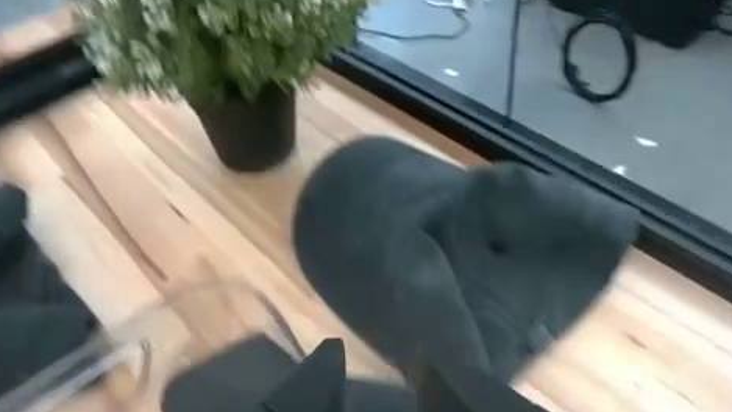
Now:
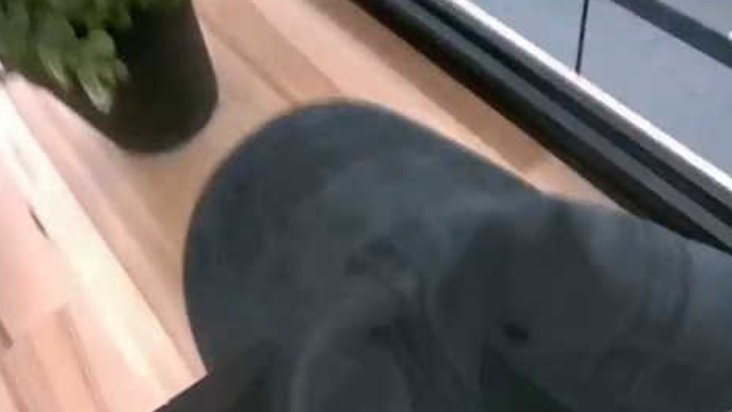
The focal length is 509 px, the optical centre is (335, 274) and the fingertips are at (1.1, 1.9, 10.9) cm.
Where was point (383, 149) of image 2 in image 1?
[416, 155]
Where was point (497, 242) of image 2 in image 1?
[488, 185]
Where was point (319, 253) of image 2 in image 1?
[392, 196]
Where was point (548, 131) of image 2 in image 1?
[497, 154]
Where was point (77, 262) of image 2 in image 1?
[211, 234]
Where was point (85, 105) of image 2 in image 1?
[219, 135]
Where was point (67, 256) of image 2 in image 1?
[203, 231]
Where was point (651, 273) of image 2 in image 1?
[567, 199]
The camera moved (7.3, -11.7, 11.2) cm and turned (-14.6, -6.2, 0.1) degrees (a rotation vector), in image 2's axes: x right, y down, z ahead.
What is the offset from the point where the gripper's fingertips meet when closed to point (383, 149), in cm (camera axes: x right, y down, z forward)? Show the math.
In image 1: (416, 155)
Lens distortion: small
With the camera's turn undone = (416, 155) rotated by (14.6, 6.2, -0.1) degrees = (485, 1)
Shift in y = 1 - 149 = -148 px
Pixels from centre = 1 - 274 = -273 px
Depth = (focal length · move down - pixels from centre · move ahead) / shift = (509 · (-11.7) - (-273) · 11.2) / (-148) = (-5955.3 - (-3057.6)) / (-148) = -2897.7 / (-148) = 19.6 cm
Right of the camera = (x - centre x) · depth / focal length = (383 - 335) · 19.6 / 509 = 1.8 cm
Down from the camera = (y - centre y) · depth / focal length = (149 - 274) · 19.6 / 509 = -4.8 cm
Offset = (right, down, depth) - fingertips = (1.8, -4.8, 19.6) - (1.1, 1.9, 10.9) = (0.7, -6.7, 8.7) cm
Would the fingertips close on that exact spot? no
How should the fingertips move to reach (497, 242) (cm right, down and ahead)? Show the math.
In image 1: (488, 185)
Lens distortion: small
With the camera's turn undone = (488, 185) rotated by (14.6, 6.2, -0.1) degrees = (566, 34)
Shift in y = 34 - 242 = -208 px
Pixels from centre = 34 - 274 = -240 px
Depth = (focal length · move down - pixels from centre · move ahead) / shift = (509 · (-11.7) - (-240) · 11.2) / (-208) = (-5955.3 - (-2688)) / (-208) = -3267.3 / (-208) = 15.7 cm
Right of the camera = (x - centre x) · depth / focal length = (497 - 335) · 15.7 / 509 = 5.0 cm
Down from the camera = (y - centre y) · depth / focal length = (242 - 274) · 15.7 / 509 = -1.0 cm
Offset = (right, down, depth) - fingertips = (5.0, -1.0, 15.7) - (1.1, 1.9, 10.9) = (3.9, -2.9, 4.8) cm
Would the fingertips close on that exact spot? no
